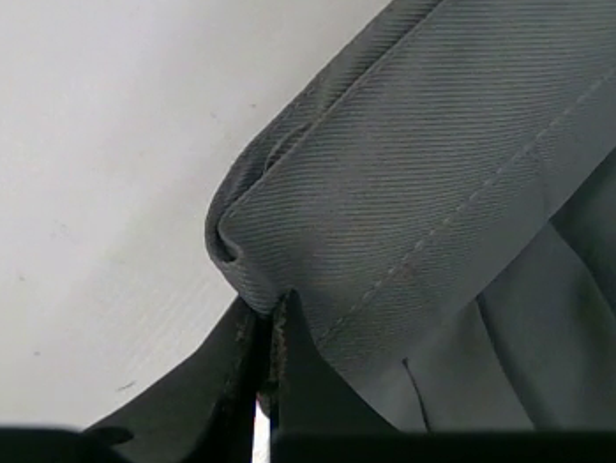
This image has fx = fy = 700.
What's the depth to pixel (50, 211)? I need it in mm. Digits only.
390
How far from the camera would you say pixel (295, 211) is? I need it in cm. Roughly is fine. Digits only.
15
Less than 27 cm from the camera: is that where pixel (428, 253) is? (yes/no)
yes
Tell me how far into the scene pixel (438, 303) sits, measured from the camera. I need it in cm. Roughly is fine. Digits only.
17
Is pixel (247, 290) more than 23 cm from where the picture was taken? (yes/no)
no
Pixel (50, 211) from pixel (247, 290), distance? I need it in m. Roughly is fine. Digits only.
0.28
